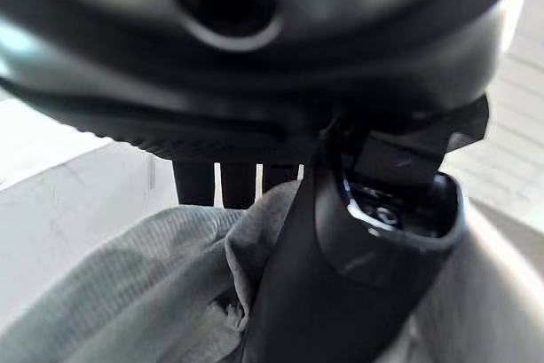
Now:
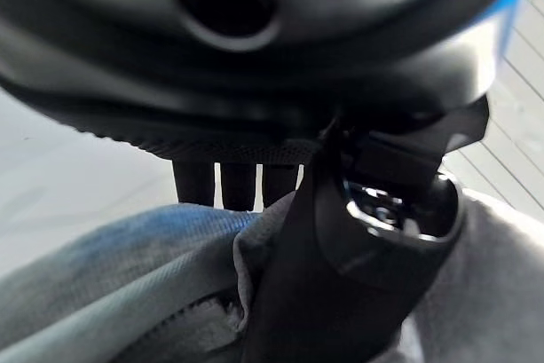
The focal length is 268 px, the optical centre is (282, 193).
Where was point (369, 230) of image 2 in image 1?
on the gripper
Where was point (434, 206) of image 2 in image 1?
on the gripper
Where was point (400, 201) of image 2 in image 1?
on the gripper
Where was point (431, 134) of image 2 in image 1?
on the gripper
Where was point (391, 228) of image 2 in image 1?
on the gripper
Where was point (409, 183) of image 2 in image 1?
on the gripper
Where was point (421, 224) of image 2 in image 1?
on the gripper
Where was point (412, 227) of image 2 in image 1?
on the gripper
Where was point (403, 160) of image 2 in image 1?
on the gripper
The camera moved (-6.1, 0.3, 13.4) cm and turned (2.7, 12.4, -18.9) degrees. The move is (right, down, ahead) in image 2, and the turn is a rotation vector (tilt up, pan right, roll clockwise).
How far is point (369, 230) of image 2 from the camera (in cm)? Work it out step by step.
Same point in image 1: it moves with the camera, so can't triangulate
Estimated depth: about 6.0 cm
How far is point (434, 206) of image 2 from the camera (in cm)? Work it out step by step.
Same point in image 1: it moves with the camera, so can't triangulate
Estimated depth: about 7.1 cm
